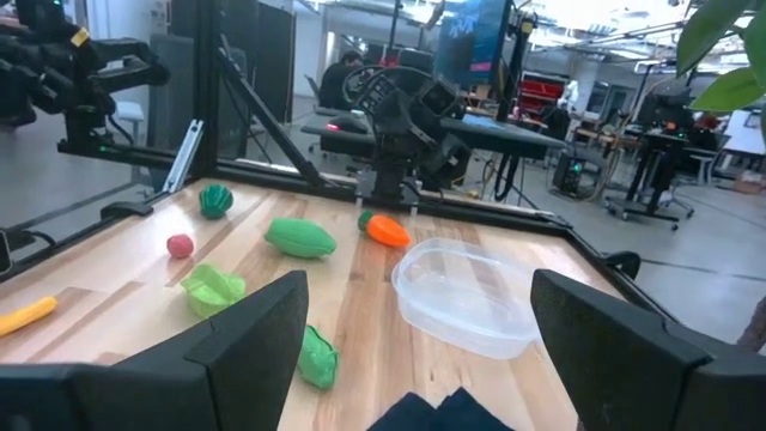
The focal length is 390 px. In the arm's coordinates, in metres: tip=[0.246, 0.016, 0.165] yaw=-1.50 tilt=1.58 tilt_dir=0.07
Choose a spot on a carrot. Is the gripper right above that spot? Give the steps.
Carrot: at (28, 315)
Where the gripper would land: below the image
Gap right in the image ~ -0.272 m
Gap up in the image ~ 0.180 m
Image right, in the arm's axes = (cos(yaw), sin(yaw)) = (cos(-1.50), sin(-1.50)) = (0.071, -0.997)
Image up, in the arm's axes = (-sin(yaw), cos(yaw)) = (0.997, 0.071)
Move = gap right * image right + gap up * image up = -0.272 * (0.071, -0.997) + 0.180 * (0.997, 0.071) = (0.160, 0.284) m
New position = tip + move = (0.246, 0.016) + (0.160, 0.284) = (0.406, 0.300) m
Length of the move = sqrt(0.160**2 + 0.284**2) = 0.326 m
Lined up (within 0.02 m)? 0.326 >= 0.02, so no
